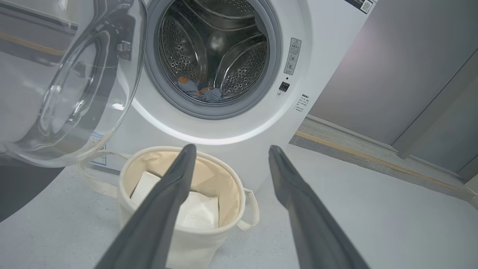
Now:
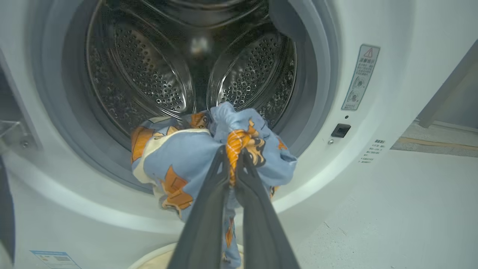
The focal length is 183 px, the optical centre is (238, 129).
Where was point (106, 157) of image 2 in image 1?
[157, 74]
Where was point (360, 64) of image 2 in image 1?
[292, 48]
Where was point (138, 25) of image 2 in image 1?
[181, 20]
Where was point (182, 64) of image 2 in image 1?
[203, 52]
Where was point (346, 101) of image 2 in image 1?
[286, 68]
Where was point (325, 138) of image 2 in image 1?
[275, 90]
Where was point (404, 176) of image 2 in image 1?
[367, 187]
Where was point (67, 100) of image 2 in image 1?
[153, 36]
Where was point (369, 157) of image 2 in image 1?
[300, 106]
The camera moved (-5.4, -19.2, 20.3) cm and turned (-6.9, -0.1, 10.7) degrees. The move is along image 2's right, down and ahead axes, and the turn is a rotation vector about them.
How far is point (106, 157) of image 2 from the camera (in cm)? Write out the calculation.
Same point in image 1: (157, 74)
Lens distortion: small
Corrected for the turn = (157, 74) rotated by (6.9, 0.1, -10.7) degrees = (143, 66)
Shift in y = 66 - 157 = -91 px
Pixels from centre = 66 - 129 = -63 px
Depth = (focal length * move down - pixels from centre * move ahead) / shift = (183 * (-19.2) - (-63) * 20.3) / (-91) = (-3513.6 - (-1278.9)) / (-91) = -2234.7 / (-91) = 24.6 cm
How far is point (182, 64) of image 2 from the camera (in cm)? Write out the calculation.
Same point in image 1: (203, 52)
Lens distortion: small
Corrected for the turn = (203, 52) rotated by (6.9, 0.1, -10.7) degrees = (185, 33)
Shift in y = 33 - 64 = -31 px
Pixels from centre = 33 - 129 = -96 px
Depth = (focal length * move down - pixels from centre * move ahead) / shift = (183 * (-19.2) - (-96) * 20.3) / (-31) = (-3513.6 - (-1948.8)) / (-31) = -1564.8 / (-31) = 50.5 cm
